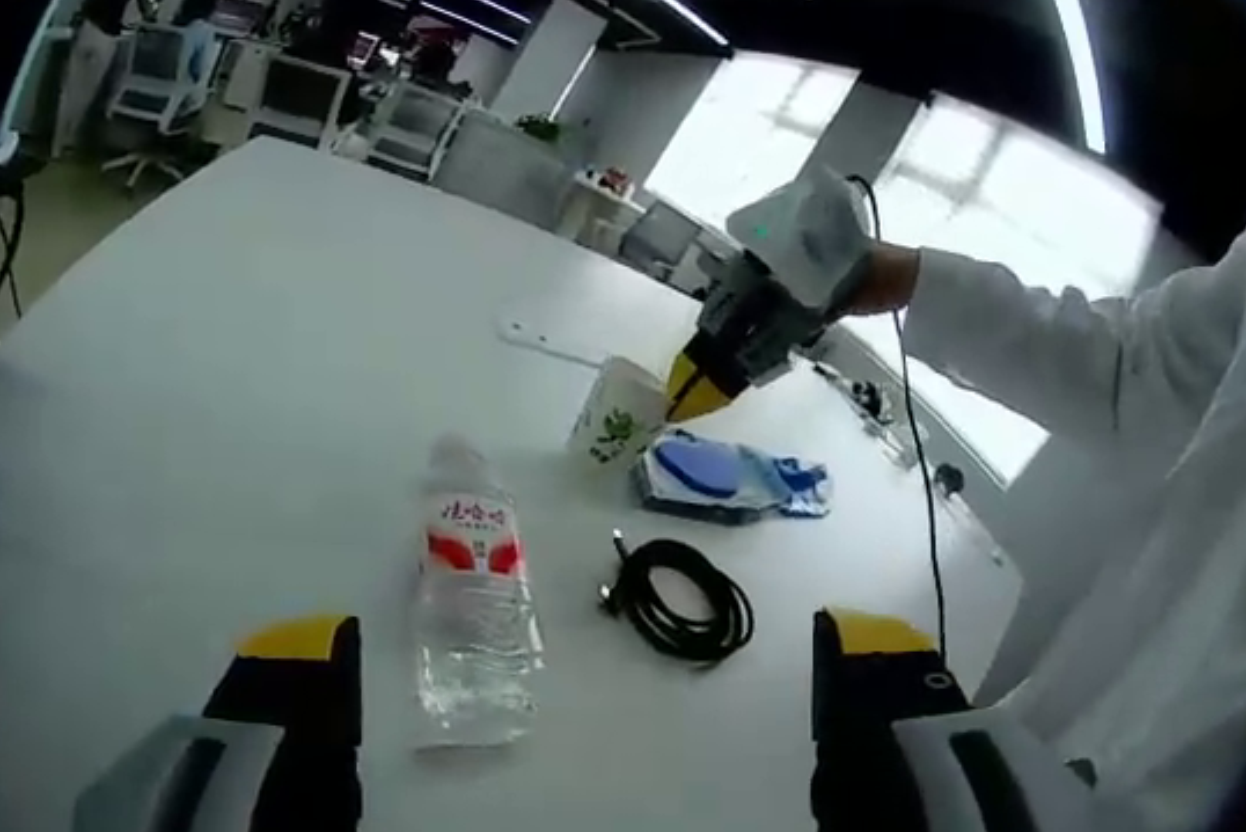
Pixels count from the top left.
Roughly how far is the small plastic bottle at (475, 640) from the paper cup at (621, 420) in the actual scene?
1) 0.372 m
2) 0.109 m
3) 0.201 m
Answer:
3
